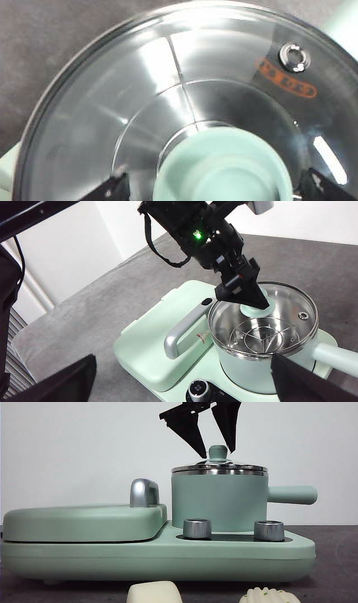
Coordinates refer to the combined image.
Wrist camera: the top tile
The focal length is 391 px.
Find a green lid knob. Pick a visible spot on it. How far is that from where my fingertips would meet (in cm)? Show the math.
Where the fingertips would meet: at (219, 182), depth ≈ 12.3 cm
Green lid knob: at (223, 195), depth ≈ 11.3 cm
Ahead = object depth - fingertip depth = 11.3 - 12.3 = -1.0 cm
Right of the fingertips ≈ 0.1 cm
Down from the fingertips ≈ 0.2 cm
Straight-line distance = sqrt(ahead^2 + right^2 + down^2) = sqrt((-1.0)^2 + 0.1^2 + 0.2^2) = 1.0 cm
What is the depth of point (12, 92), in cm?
29.7
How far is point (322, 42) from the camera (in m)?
0.16
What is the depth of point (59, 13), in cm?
30.8
